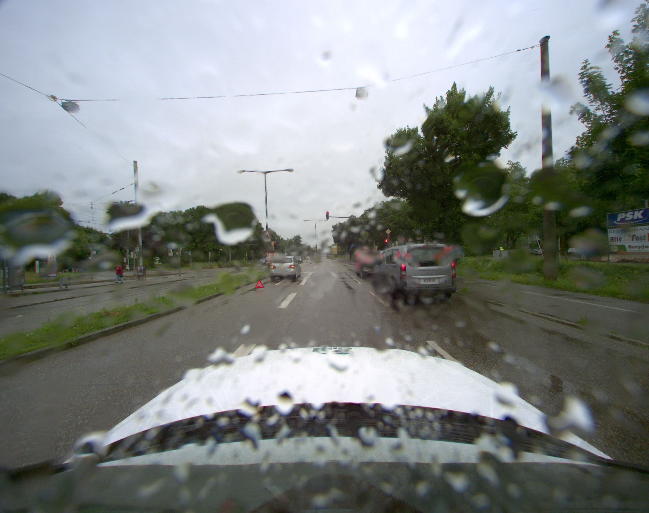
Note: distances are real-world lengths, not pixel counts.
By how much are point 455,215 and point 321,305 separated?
42.3ft

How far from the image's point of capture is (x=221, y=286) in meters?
11.2

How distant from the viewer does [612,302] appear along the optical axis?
6354mm

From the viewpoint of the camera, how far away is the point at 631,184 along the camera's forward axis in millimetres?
6529

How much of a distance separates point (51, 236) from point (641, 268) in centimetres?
7881

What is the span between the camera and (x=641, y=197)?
23.4 ft

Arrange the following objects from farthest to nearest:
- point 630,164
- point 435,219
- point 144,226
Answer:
point 144,226, point 435,219, point 630,164

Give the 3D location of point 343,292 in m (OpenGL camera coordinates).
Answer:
(0.61, -1.51, -9.94)

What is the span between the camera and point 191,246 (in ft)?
213

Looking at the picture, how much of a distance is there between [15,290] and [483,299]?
2264cm

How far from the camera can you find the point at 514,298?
7.39 meters

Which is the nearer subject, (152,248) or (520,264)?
(520,264)

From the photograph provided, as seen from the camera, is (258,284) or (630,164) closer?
(630,164)

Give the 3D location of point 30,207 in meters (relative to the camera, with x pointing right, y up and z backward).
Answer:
(-58.31, 9.18, -47.44)

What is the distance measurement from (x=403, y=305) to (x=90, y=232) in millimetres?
104390

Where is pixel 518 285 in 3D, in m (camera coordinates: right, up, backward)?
(7.70, -1.23, -9.86)

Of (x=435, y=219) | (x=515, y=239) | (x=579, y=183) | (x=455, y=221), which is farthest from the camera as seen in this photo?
(x=515, y=239)

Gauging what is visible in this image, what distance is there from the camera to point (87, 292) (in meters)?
14.4

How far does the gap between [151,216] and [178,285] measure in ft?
274

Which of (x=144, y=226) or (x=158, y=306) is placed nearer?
(x=158, y=306)

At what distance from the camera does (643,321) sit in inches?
186

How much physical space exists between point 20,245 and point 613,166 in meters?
26.3

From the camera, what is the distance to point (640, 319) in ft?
16.0
